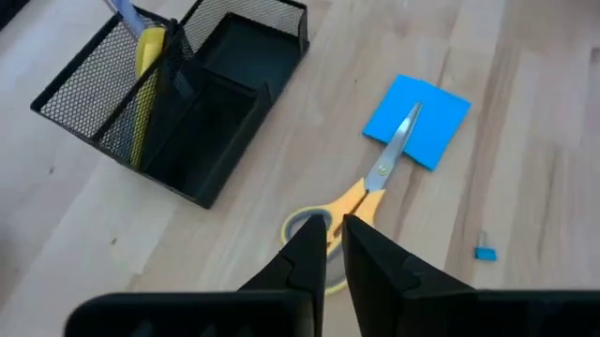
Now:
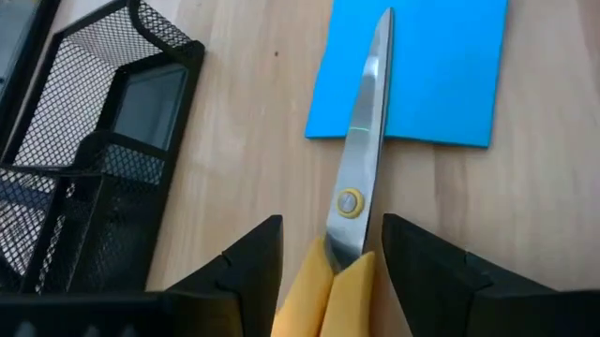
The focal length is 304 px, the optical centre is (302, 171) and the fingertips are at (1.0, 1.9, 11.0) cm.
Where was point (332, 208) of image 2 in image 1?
[373, 169]
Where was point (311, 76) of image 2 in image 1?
[373, 103]
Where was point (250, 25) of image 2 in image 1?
[343, 54]
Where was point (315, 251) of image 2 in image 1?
[362, 182]
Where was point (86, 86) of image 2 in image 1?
[212, 14]
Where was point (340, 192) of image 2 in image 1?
[379, 164]
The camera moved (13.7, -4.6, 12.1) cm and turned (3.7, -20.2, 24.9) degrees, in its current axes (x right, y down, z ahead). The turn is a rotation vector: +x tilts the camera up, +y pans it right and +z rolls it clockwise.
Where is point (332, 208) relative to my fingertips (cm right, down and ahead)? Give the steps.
In image 1: (373, 169)
Lens distortion: small
With the camera's turn undone = (373, 169) rotated by (-3.7, 20.2, -24.9) degrees = (493, 129)
Shift in x = 493 - 332 = 161 px
Pixels from centre = 493 - 302 = 191 px
Depth = (focal length * move right - pixels from centre * move ahead) / shift = (304 * 13.7 - 191 * 12.1) / 161 = (4164.8 - 2311.1) / 161 = 1853.7 / 161 = 11.5 cm
Right of the camera = (x - centre x) * depth / focal length = (332 - 302) * 11.5 / 304 = 1.1 cm
Down from the camera = (y - centre y) * depth / focal length = (208 - 171) * 11.5 / 304 = 1.4 cm
From the fingertips = (right, down, depth) - fingertips = (1.1, 1.4, 11.5) - (1.0, 1.9, 11.0) = (0.1, -0.5, 0.5) cm
Between the fingers? maybe
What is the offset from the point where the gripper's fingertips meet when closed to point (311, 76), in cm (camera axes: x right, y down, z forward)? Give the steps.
In image 1: (373, 103)
Lens distortion: small
With the camera's turn undone = (373, 103) rotated by (-3.7, 20.2, -24.9) degrees = (457, 64)
Shift in x = 457 - 311 = 146 px
Pixels from centre = 457 - 302 = 155 px
Depth = (focal length * move right - pixels from centre * move ahead) / shift = (304 * 13.7 - 155 * 12.1) / 146 = (4164.8 - 1875.5) / 146 = 2289.3 / 146 = 15.7 cm
Right of the camera = (x - centre x) * depth / focal length = (311 - 302) * 15.7 / 304 = 0.5 cm
Down from the camera = (y - centre y) * depth / focal length = (76 - 171) * 15.7 / 304 = -4.9 cm
From the fingertips = (right, down, depth) - fingertips = (0.5, -4.9, 15.7) - (1.0, 1.9, 11.0) = (-0.5, -6.8, 4.7) cm
Between the fingers? no
